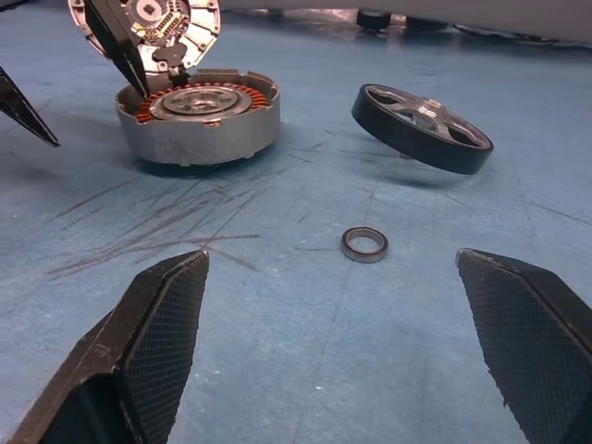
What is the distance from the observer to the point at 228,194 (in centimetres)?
19.6

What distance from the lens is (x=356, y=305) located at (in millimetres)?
139

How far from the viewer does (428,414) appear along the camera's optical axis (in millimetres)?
107

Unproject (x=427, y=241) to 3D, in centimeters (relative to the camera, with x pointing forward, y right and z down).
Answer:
(17.0, 6.4, 0.9)

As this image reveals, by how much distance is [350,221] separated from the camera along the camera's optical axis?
0.181 m

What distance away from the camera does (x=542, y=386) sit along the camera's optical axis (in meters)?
0.068

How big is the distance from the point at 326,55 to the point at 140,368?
0.425 meters

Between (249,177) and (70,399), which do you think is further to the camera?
(249,177)

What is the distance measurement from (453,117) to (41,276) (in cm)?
23.8

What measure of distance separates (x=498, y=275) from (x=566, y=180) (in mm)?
182

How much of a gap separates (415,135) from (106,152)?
185 mm

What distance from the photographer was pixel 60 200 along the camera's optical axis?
187 millimetres

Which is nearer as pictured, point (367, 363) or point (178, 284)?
point (178, 284)

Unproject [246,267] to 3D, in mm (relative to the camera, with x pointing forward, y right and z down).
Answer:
(154, -19, 19)

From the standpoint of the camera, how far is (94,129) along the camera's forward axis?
0.827 ft

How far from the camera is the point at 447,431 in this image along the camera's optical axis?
0.104 metres

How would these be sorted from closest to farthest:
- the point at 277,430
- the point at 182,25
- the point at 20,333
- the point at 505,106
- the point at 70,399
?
1. the point at 70,399
2. the point at 277,430
3. the point at 20,333
4. the point at 182,25
5. the point at 505,106
